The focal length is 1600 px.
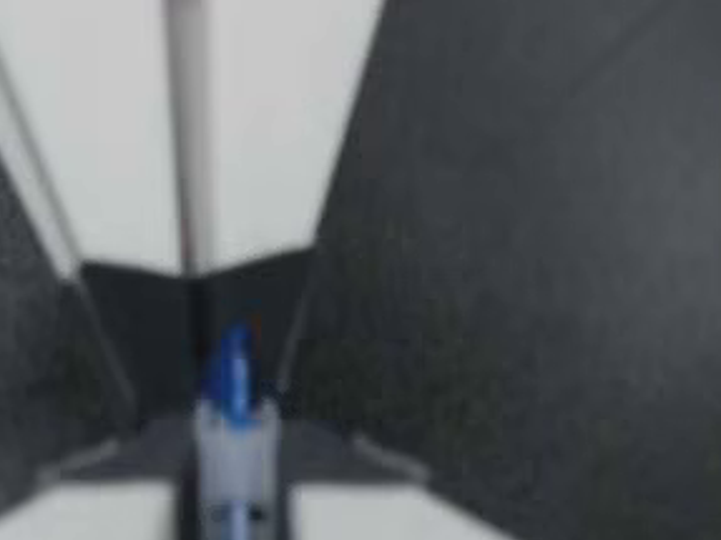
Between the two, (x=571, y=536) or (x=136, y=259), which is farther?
(x=571, y=536)

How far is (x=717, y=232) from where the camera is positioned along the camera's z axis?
0.348m

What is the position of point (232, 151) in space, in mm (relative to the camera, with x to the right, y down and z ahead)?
(-12, -11, 152)

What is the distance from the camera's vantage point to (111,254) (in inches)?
6.06

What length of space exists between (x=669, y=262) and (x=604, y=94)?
0.137 feet

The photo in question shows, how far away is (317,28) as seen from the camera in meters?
0.150

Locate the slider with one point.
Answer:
(234, 450)

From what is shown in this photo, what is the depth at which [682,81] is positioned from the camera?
0.364 metres

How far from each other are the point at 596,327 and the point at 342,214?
5.7 cm

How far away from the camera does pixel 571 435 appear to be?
0.323 m

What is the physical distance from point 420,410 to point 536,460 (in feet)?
0.081

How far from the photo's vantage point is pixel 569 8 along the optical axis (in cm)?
36.8

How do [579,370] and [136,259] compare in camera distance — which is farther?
[579,370]

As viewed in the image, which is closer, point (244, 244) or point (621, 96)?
point (244, 244)

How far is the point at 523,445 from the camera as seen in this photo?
0.320m

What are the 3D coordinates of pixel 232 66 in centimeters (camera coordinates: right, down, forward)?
(-1.2, -1.9, 14.9)

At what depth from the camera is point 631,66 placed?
0.364m

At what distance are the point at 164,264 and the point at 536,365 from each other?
0.596 ft
